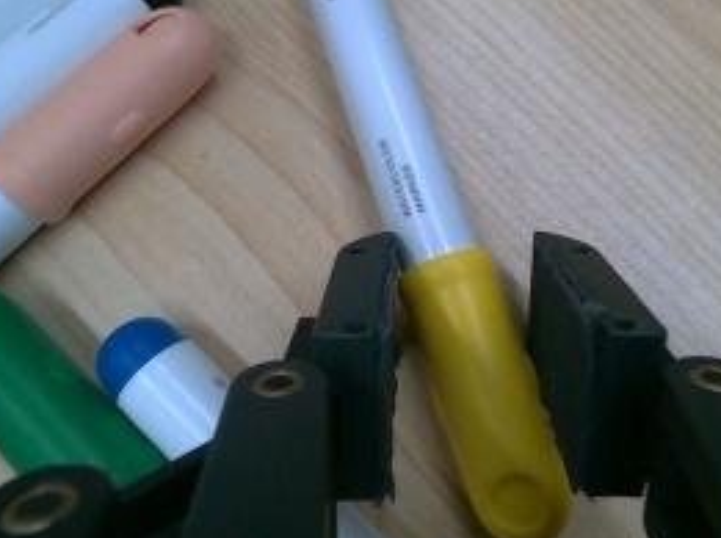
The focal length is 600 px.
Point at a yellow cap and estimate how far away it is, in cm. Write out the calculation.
Location: (484, 387)
Opposite edges: (440, 417), (537, 385)
Size in pixels = sqrt((537 - 440)^2 + (417 - 385)^2) = 102 px
True size ≈ 1.4 cm
Distance = focal length * true size / size in pixels = 600 * 1.4 / 102 = 8.2 cm
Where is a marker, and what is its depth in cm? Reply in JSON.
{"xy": [45, 161], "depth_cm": 10.3}
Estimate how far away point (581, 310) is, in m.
0.072
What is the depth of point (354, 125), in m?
0.112
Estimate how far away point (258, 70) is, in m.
0.124
